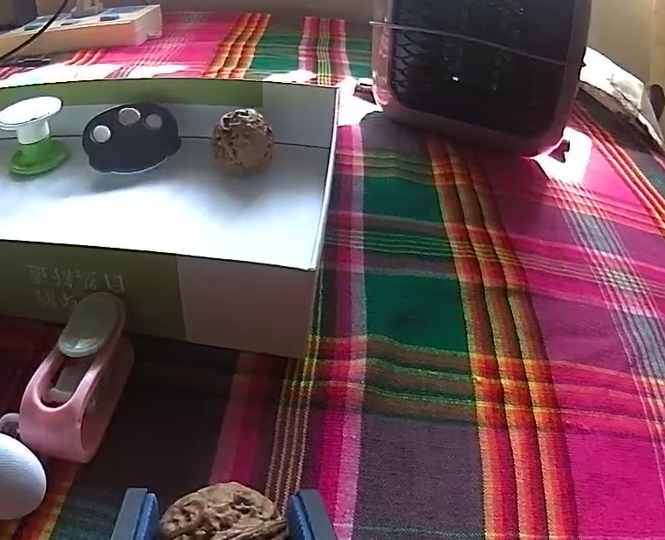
The difference in camera distance, the power strip seen at (47, 34) minus the small fan heater seen at (483, 30), is 16.2 centimeters.
The z-distance from the camera to the surface at (457, 448) is 14.6 centimeters.
As for the surface at (186, 288) and the surface at (35, 145), the farther away is the surface at (35, 145).
The surface at (45, 460) is at a depth of 12.5 centimeters.
Relative to the camera, the surface at (174, 85) sits at a depth of 25.3 centimeters.
Along the camera's viewing axis, the surface at (544, 398) is 16.4 centimeters out.
Measured from the camera, the surface at (92, 536) is 11.0 centimeters away.
